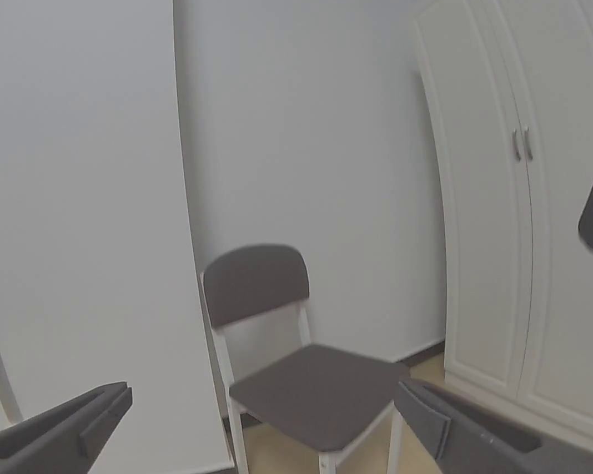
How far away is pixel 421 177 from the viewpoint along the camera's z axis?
1.42 m

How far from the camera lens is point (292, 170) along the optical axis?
3.725ft

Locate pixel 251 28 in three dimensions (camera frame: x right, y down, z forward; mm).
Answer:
(-166, -891, 1055)

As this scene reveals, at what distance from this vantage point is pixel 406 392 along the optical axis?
3.19 inches

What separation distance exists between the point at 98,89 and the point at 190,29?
0.56 meters

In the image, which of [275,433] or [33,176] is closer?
[33,176]

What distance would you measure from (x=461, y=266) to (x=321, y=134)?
0.81 metres

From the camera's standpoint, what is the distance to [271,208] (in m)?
1.10

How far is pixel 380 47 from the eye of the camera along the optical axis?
132.3 centimetres

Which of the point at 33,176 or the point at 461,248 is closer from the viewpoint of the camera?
the point at 33,176

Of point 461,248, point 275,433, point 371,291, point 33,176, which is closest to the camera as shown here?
point 33,176

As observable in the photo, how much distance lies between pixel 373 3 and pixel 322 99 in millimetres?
777

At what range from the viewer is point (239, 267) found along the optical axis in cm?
79.0

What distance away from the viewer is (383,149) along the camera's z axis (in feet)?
4.32

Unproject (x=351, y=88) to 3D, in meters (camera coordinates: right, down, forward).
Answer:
(0.267, -0.683, 1.247)

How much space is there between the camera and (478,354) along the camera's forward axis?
107.8 cm

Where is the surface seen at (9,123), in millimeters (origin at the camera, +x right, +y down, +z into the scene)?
(-760, -321, 513)

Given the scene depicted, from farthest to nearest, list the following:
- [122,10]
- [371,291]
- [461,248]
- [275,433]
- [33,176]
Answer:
[371,291], [461,248], [275,433], [122,10], [33,176]

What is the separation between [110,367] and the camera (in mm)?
638

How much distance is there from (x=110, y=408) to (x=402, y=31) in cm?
191.7

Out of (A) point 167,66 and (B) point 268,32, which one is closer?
(A) point 167,66

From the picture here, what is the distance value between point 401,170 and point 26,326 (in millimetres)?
1576

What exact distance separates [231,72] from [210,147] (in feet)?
1.08
